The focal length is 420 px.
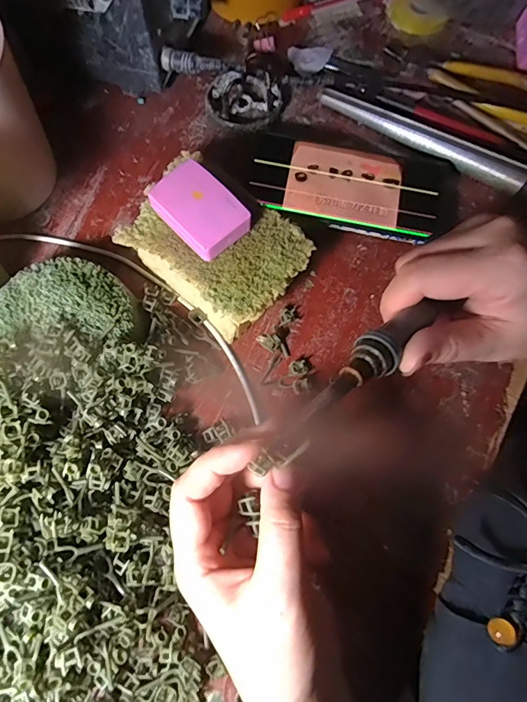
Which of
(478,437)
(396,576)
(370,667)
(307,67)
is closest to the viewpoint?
(370,667)

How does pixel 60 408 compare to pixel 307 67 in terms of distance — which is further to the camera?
pixel 307 67

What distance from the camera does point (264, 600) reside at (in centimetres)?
18.9

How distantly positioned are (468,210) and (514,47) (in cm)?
19.1

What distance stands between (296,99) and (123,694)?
0.48m

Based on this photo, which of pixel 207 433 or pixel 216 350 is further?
pixel 216 350

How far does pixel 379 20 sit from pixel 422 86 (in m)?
0.09

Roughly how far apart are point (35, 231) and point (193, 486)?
27.4 centimetres

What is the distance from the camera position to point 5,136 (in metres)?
0.28

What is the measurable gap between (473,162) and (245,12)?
0.26 m

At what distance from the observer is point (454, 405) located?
33.8 cm

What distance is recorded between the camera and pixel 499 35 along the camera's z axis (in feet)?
1.47

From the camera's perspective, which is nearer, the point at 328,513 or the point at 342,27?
the point at 328,513

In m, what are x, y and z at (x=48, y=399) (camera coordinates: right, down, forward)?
(-0.146, 0.033, 0.267)

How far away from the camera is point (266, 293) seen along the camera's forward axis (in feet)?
1.00

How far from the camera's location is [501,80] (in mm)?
435

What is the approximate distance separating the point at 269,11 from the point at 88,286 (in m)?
0.34

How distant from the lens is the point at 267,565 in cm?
19.4

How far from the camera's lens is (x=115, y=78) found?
37.9 centimetres

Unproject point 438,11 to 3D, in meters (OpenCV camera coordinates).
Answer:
(0.164, -0.327, 0.438)

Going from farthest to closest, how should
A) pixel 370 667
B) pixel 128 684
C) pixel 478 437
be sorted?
pixel 478 437
pixel 370 667
pixel 128 684

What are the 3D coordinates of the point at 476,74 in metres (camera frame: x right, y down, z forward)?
(0.193, -0.258, 0.430)

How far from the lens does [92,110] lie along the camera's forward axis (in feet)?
1.25
